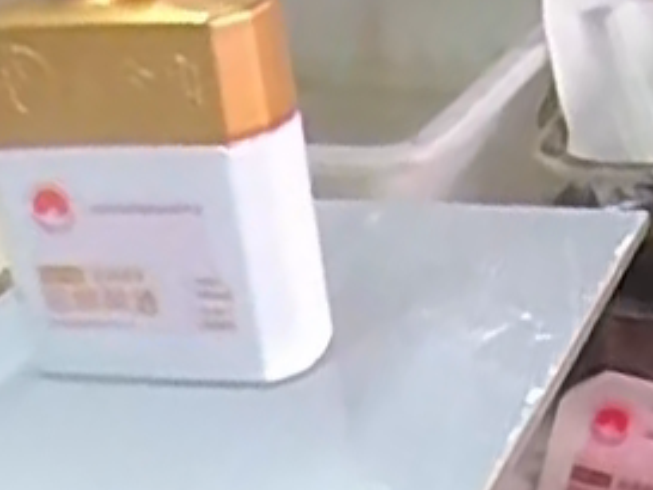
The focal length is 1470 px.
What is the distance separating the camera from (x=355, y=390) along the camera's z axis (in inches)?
20.74

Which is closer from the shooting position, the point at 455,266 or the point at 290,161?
the point at 290,161

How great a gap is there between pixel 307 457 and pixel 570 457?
15.5cm

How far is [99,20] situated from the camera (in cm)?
49.0

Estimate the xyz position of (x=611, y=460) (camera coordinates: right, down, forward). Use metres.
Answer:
(0.124, 0.094, 0.634)

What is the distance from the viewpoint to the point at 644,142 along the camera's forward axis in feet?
2.675

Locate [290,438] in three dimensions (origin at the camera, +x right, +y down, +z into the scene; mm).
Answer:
(-13, 71, 538)

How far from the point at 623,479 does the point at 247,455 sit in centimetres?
17.9

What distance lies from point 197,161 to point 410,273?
0.124m

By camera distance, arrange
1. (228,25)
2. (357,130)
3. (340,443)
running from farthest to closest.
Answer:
(357,130), (340,443), (228,25)

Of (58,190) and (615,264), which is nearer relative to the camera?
(58,190)

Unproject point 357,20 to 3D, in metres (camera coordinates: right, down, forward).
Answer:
(0.025, -0.180, 1.181)

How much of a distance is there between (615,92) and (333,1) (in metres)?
0.385

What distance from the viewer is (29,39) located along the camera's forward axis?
501 millimetres

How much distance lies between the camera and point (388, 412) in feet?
1.724

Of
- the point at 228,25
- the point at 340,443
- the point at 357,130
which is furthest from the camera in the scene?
the point at 357,130

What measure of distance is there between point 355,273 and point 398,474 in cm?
8.4

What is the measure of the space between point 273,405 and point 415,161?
0.701 feet

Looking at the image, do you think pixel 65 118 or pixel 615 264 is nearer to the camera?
pixel 65 118

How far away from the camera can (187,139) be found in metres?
0.494

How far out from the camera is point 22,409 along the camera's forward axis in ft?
1.819

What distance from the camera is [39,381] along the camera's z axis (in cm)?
54.9

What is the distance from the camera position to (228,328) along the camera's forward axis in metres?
0.516
